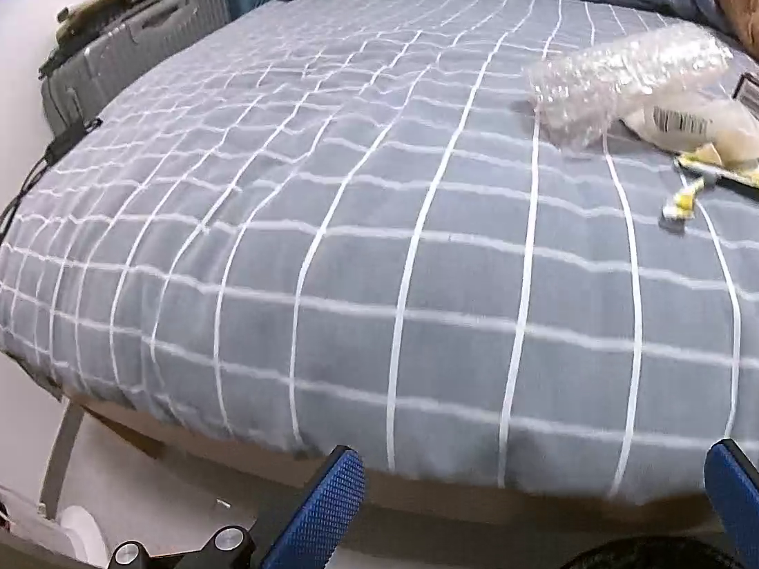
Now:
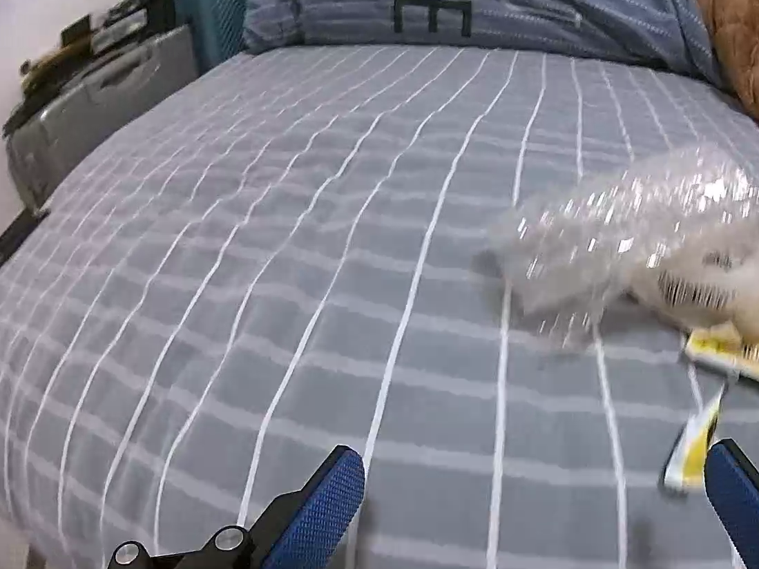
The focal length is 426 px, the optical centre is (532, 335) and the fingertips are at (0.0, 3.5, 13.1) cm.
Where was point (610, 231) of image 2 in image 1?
[614, 71]
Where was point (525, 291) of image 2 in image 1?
[551, 111]
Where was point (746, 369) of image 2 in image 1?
[727, 175]
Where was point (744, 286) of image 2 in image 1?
[720, 118]
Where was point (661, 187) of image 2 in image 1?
[652, 45]
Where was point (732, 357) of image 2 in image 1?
[715, 168]
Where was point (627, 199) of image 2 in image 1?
[627, 51]
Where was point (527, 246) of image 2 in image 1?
[553, 80]
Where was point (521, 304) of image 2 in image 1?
[547, 120]
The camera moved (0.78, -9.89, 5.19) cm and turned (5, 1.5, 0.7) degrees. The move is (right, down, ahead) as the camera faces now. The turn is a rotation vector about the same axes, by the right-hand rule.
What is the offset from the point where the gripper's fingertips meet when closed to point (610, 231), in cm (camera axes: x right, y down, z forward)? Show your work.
Match in image 1: (614, 71)
Lens distortion: too large to triangulate
Depth ~ 19.0 cm
Right of the camera ~ 3.6 cm
Down from the camera ~ -4.8 cm
From the fingertips = (right, down, depth) - fingertips = (3.6, -4.8, 19.0) - (0.0, 3.5, 13.1) = (3.6, -8.3, 5.9) cm
Would closing now pinch that exact spot? no
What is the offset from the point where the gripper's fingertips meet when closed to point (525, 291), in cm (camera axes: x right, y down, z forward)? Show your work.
Match in image 1: (551, 111)
Lens distortion: too large to triangulate
Depth ~ 20.3 cm
Right of the camera = (x - centre x) * depth / focal length = (525 - 532) * 20.3 / 426 = -0.3 cm
Down from the camera = (y - centre y) * depth / focal length = (291 - 335) * 20.3 / 426 = -2.1 cm
From the fingertips = (right, down, depth) - fingertips = (-0.3, -2.1, 20.3) - (0.0, 3.5, 13.1) = (-0.3, -5.6, 7.2) cm
Would closing now pinch that exact spot? no
